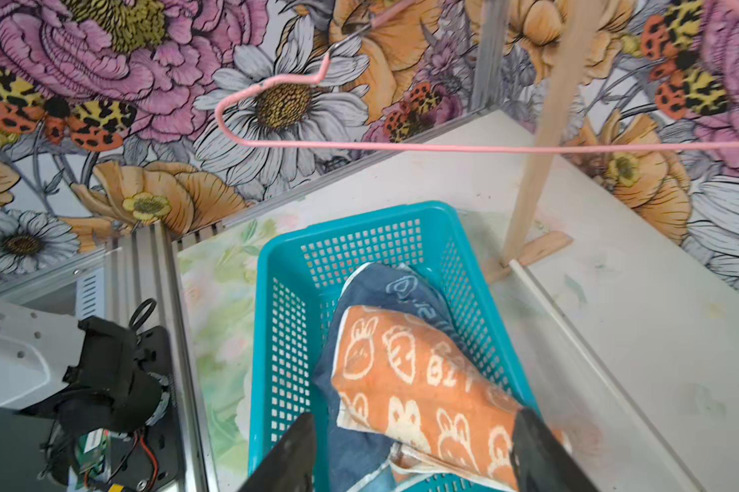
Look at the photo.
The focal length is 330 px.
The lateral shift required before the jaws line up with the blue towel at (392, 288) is 4 centimetres to the left.
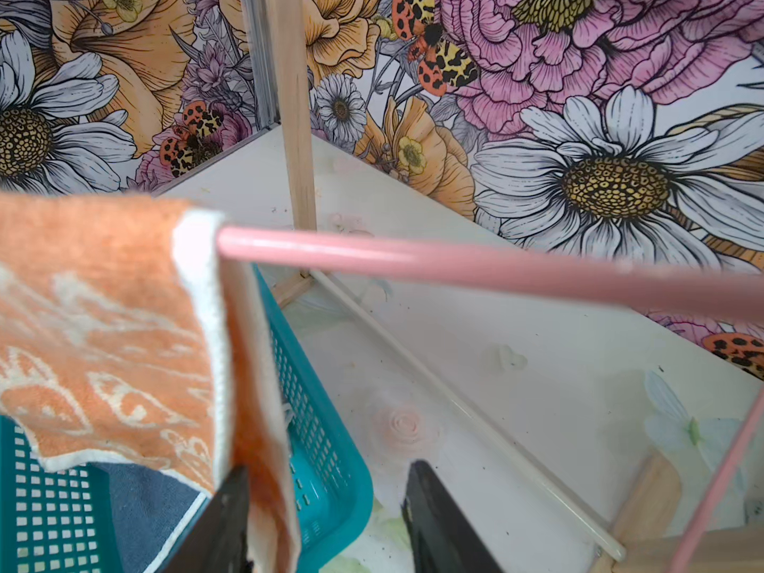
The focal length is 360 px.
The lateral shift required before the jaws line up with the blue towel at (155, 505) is 15 centimetres to the left.
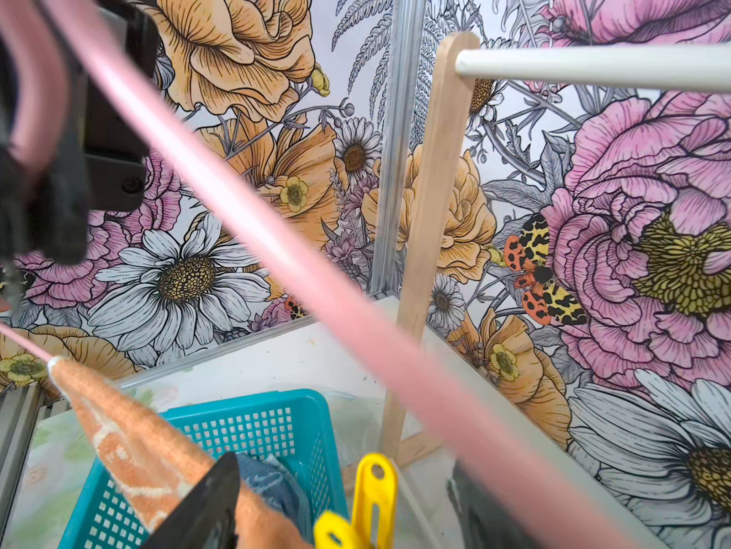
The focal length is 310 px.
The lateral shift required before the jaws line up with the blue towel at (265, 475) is 11 centimetres to the left.
